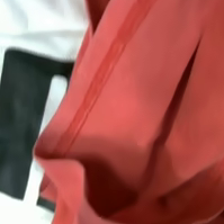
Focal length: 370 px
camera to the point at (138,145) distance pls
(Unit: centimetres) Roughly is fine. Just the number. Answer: 16
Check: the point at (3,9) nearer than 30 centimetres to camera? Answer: yes
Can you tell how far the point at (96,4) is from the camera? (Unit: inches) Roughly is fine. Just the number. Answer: 6
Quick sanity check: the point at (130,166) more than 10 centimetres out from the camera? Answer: yes
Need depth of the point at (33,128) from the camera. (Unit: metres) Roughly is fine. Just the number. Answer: 0.18
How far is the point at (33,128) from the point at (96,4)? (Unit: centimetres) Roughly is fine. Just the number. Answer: 7
